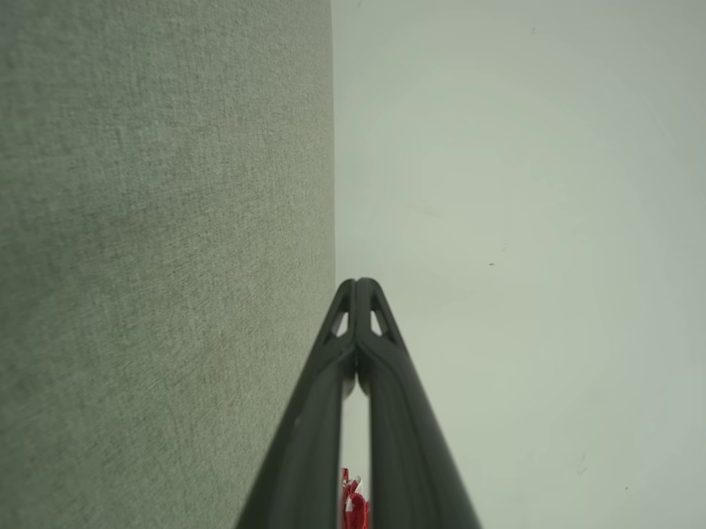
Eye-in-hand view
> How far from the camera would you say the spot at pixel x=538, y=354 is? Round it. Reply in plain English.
It's 0.33 metres away.
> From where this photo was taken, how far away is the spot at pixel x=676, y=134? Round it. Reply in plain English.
About 0.28 metres from the camera.
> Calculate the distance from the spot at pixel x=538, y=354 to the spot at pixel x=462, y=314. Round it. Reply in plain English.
roughly 0.08 metres
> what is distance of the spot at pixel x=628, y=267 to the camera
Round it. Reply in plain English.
I'd estimate 0.31 metres.
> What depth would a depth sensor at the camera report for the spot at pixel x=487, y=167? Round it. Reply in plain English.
The depth is 0.31 metres.
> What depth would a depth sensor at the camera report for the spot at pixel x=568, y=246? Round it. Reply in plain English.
The spot at pixel x=568, y=246 sits about 0.31 metres away.
